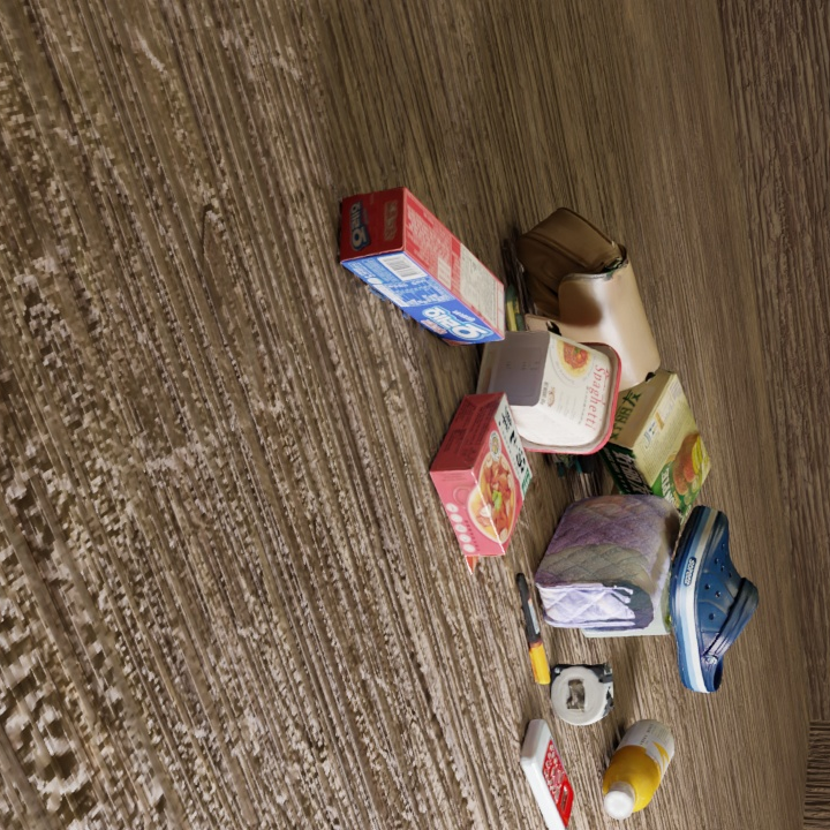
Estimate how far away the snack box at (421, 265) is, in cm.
86.8
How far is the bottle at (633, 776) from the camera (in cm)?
133.5
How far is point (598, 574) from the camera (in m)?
1.14
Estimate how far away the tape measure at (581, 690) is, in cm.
115.2
